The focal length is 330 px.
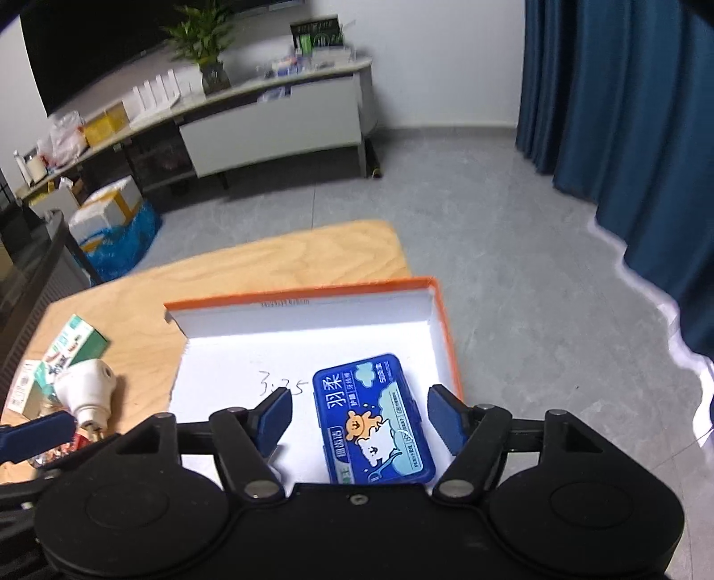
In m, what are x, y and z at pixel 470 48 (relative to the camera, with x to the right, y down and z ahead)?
(0.476, -1.133, 1.026)

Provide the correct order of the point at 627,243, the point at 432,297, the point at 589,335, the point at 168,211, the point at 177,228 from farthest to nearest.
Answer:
the point at 168,211 > the point at 177,228 > the point at 627,243 > the point at 589,335 > the point at 432,297

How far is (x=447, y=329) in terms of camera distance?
0.681ft

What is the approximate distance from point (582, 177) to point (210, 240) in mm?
1370

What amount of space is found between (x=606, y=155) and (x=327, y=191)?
1033 millimetres

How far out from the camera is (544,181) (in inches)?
43.53

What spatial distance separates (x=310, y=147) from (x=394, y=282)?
95.0 cm

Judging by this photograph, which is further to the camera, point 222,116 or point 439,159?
point 439,159

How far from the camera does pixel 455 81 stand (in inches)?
46.07

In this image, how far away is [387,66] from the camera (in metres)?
1.120

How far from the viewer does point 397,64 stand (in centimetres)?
111.4

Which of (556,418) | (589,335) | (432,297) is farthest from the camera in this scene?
(589,335)

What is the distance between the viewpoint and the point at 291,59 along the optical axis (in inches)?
36.48

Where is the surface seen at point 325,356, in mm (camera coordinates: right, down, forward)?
(-26, 33, 257)

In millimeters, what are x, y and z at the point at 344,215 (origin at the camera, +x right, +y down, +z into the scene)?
(-49, -316, 1047)

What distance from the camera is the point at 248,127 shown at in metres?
0.912

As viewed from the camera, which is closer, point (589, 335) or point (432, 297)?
point (432, 297)

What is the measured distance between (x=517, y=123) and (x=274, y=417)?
1.752 m

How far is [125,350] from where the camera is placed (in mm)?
290

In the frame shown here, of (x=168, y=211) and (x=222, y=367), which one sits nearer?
(x=222, y=367)

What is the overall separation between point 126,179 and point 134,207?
125 mm

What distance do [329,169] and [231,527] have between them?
1373 millimetres

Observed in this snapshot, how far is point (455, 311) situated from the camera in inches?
29.84
